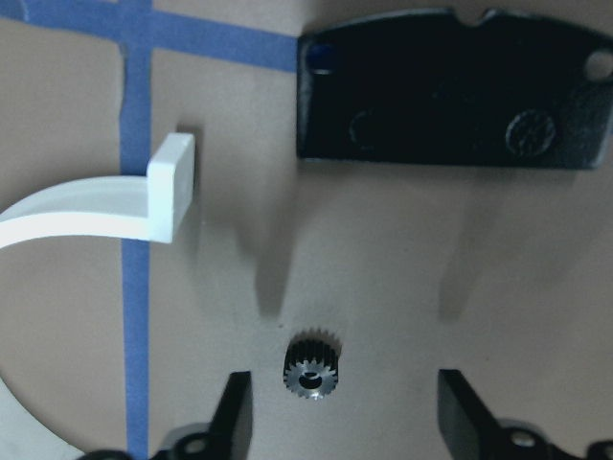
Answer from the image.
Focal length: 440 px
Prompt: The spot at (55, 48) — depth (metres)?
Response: 0.126

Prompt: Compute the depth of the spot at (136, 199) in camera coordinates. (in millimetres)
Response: 131

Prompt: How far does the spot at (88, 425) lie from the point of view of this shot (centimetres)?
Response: 19.9

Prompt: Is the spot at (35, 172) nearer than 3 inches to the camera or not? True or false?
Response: false

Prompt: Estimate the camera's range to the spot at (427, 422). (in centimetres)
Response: 11.6

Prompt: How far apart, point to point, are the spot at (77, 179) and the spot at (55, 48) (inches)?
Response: 1.6

